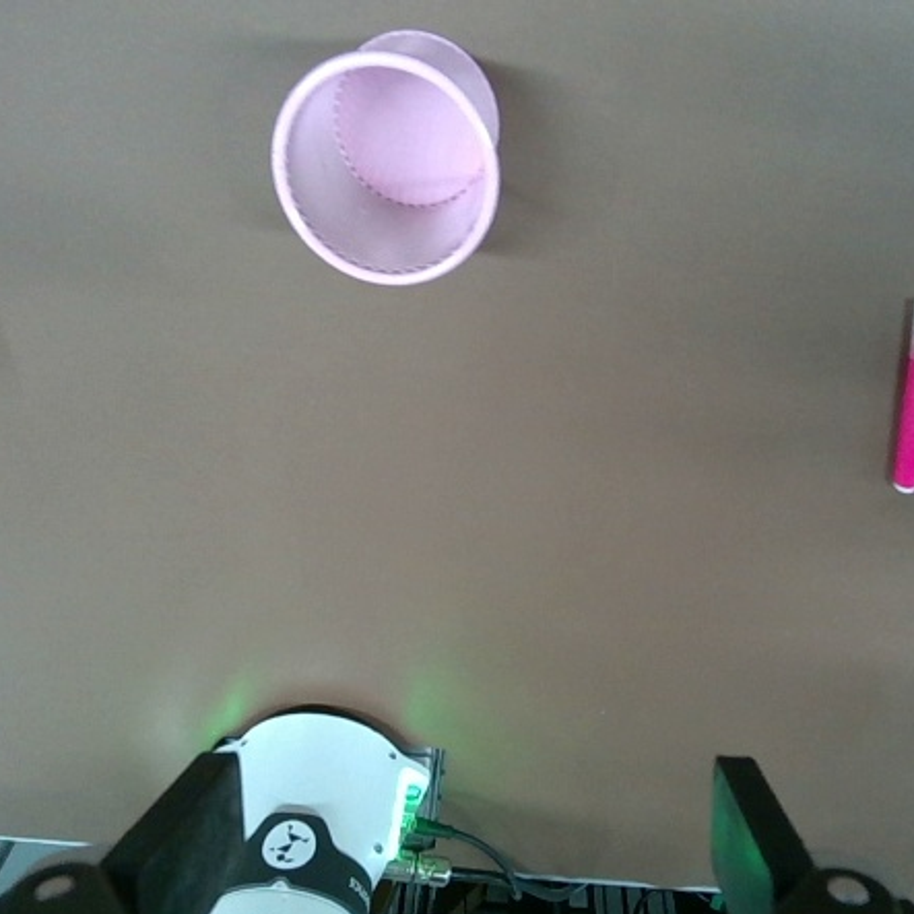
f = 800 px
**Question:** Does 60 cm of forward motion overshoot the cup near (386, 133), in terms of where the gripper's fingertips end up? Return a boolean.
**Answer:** True

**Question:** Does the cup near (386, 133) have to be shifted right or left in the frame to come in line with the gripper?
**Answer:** right

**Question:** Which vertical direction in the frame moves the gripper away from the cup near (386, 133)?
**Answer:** down

